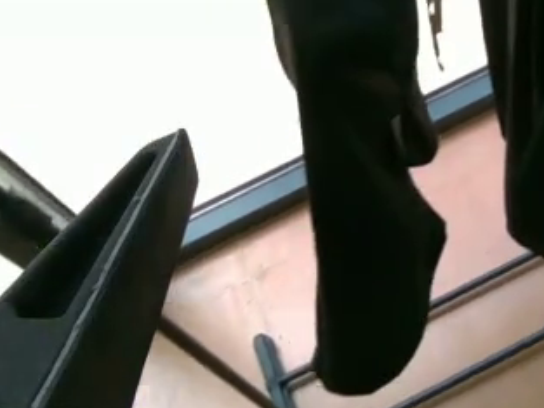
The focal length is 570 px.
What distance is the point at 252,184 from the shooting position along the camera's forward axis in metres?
1.564

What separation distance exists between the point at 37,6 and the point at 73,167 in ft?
1.381

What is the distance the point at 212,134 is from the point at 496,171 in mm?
720

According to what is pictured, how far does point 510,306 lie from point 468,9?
75.2 centimetres

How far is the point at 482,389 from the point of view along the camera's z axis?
3.604ft

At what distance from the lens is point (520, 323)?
112.5cm

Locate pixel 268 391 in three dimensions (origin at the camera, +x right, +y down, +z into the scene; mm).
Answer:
(-1, 417, 1293)

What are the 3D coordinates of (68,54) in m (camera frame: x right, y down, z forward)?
(-0.405, -0.306, 1.205)

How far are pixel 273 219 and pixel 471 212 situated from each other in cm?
53.6

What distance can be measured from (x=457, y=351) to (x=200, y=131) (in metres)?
0.796

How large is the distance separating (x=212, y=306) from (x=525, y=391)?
2.536 feet

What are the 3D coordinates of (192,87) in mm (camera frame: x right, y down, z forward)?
(-177, -269, 1323)

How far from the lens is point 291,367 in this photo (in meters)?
1.307

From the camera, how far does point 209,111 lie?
1.390 metres

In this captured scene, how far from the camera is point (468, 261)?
4.095 feet

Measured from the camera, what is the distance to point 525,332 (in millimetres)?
1112

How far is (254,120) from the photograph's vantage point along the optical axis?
1457 mm

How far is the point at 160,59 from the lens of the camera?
125.1 cm
